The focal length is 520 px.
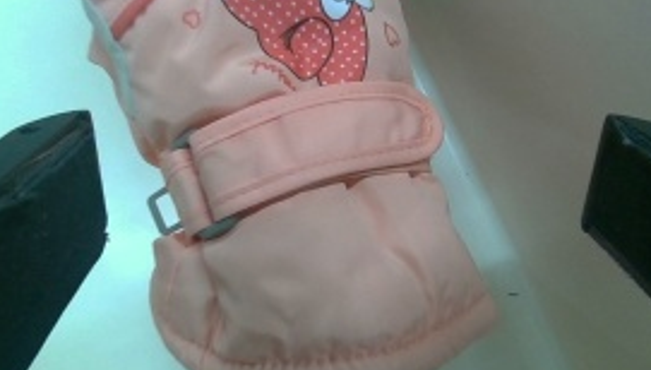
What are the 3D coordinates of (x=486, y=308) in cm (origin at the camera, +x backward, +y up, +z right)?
(-14.0, -3.2, 4.2)

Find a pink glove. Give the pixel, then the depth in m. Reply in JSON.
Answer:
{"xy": [282, 159], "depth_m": 0.121}

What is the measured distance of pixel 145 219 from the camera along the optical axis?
0.210 meters

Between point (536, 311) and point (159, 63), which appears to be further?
point (536, 311)

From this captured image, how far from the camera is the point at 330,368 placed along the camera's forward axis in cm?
11.9

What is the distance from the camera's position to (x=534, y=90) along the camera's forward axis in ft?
0.554

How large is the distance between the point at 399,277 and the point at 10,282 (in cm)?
8.1

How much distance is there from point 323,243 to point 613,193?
59 millimetres

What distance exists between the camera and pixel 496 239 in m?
0.216

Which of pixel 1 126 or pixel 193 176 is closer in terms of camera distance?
pixel 193 176

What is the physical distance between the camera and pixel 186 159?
5.00 inches

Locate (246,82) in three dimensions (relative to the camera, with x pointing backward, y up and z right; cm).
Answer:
(-12.4, 2.5, -1.9)

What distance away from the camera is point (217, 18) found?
0.410 feet

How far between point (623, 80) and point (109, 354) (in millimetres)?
195

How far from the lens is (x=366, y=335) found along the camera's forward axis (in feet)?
0.391

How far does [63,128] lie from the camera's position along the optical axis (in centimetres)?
8.1

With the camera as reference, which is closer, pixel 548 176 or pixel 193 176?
pixel 193 176

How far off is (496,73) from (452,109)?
0.037 m
